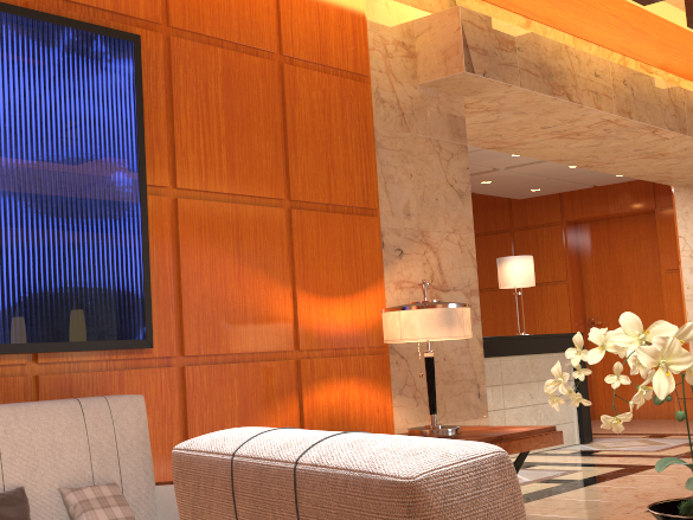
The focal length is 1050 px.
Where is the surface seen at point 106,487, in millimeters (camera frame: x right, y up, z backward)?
(-926, -875, -4026)

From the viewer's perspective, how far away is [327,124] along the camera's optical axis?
5.89 m

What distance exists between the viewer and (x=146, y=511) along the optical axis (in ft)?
13.9

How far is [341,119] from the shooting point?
19.7 ft

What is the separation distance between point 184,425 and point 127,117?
1450 mm

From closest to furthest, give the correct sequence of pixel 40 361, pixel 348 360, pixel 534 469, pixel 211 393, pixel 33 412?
1. pixel 33 412
2. pixel 40 361
3. pixel 211 393
4. pixel 348 360
5. pixel 534 469

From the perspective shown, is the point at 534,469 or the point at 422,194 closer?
the point at 422,194

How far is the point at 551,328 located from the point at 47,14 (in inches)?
431

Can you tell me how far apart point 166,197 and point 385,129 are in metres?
1.89

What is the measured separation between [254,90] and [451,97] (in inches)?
76.3

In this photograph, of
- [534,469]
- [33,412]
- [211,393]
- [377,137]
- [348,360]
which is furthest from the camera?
[534,469]

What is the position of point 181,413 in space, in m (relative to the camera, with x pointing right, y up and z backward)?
(-0.77, -0.72, -4.88)

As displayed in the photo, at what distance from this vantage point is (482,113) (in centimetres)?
763

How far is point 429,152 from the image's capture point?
22.0ft

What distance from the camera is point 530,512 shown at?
672 cm

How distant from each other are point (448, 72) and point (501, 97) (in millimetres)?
790

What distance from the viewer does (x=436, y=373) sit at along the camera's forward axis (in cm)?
651

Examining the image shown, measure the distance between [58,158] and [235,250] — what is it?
112cm

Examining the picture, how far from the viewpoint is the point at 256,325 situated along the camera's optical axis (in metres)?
5.29

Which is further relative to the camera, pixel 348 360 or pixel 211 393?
pixel 348 360

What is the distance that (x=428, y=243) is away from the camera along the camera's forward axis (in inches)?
260

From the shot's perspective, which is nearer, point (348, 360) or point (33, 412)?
point (33, 412)

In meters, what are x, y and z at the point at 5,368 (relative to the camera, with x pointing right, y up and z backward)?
(-1.38, -0.44, -4.20)
